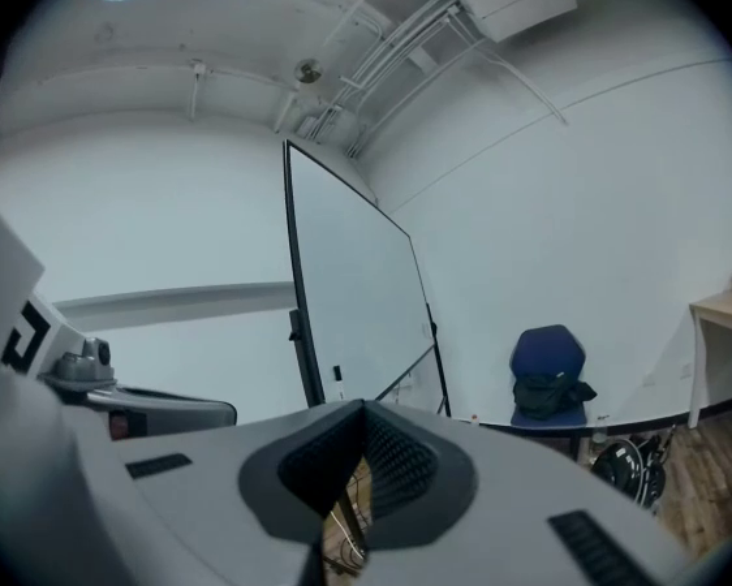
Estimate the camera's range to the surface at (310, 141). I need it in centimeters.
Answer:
176.6
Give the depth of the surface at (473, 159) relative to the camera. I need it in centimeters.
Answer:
125.1
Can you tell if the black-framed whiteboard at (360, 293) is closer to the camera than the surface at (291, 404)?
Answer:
yes
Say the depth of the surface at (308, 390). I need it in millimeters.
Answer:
402
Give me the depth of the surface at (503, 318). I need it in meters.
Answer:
1.196
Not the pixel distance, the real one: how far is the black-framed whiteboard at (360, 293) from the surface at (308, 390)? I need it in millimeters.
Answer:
370
